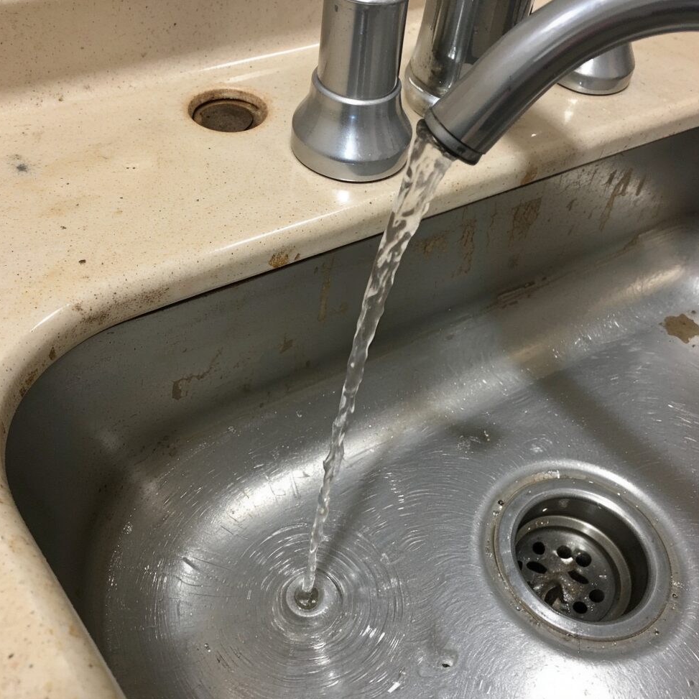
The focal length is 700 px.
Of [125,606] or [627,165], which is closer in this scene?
[125,606]

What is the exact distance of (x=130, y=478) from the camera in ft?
1.58

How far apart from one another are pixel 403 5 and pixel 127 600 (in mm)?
399

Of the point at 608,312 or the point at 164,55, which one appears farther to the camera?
the point at 608,312

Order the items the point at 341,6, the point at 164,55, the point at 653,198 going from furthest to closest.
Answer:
the point at 653,198
the point at 164,55
the point at 341,6

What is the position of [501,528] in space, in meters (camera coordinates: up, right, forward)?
(-0.14, 0.12, 0.53)

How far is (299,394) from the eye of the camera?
0.55m

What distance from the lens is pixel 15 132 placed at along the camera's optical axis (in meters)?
0.46

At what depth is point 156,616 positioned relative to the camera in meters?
0.45

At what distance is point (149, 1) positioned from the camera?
0.48 meters

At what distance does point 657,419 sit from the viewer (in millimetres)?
610

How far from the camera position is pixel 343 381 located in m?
0.56

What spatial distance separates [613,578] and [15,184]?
521mm

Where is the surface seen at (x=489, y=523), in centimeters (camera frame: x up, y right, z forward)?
(-13, 11, 54)

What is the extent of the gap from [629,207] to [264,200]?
0.38 metres

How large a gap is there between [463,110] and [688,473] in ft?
1.40

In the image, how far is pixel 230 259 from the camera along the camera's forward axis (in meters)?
0.41

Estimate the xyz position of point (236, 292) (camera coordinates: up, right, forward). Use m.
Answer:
(0.04, -0.07, 0.44)

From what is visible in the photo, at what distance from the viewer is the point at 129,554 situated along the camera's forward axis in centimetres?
46

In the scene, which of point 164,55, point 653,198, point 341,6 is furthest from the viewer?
point 653,198

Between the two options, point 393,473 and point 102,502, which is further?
point 393,473

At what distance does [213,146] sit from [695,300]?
496mm

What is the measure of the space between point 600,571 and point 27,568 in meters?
0.45
